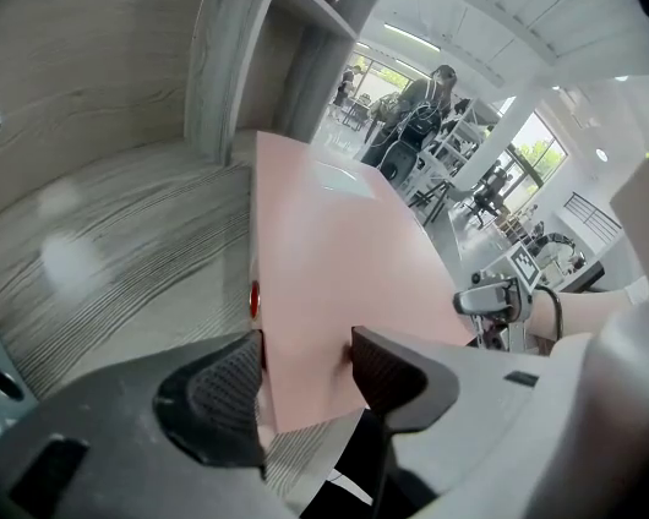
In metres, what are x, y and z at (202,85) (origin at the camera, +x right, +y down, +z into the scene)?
(-0.171, -0.251, 0.162)

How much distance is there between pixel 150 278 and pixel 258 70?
43.2 cm

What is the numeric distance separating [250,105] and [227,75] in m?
0.21

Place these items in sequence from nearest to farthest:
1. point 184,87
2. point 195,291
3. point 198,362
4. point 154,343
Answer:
point 198,362, point 154,343, point 195,291, point 184,87

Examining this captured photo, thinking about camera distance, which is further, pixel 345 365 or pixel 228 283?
pixel 228 283

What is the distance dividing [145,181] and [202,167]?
0.282ft

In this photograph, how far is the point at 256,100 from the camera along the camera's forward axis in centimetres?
31.4

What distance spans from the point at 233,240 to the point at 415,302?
18.4 cm

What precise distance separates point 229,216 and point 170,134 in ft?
0.72

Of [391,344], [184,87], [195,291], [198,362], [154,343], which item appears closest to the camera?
[198,362]

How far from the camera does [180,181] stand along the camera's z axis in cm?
18.6

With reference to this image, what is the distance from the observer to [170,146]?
206 millimetres

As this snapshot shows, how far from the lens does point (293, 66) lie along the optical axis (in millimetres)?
295

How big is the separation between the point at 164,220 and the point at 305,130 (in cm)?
39.0

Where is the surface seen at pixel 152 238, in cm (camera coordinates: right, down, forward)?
(-17.0, -1.7, 13.7)

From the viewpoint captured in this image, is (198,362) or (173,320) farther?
(173,320)

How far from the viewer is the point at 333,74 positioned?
283 mm

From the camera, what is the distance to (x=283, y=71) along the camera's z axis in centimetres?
29.6

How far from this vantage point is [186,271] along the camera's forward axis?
0.469 ft

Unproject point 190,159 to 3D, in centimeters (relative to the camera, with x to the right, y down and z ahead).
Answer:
(-20.3, -15.0, 21.3)

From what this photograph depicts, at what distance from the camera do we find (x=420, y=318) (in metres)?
0.14

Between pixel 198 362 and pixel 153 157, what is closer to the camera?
pixel 198 362

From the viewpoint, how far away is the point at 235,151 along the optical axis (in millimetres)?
274
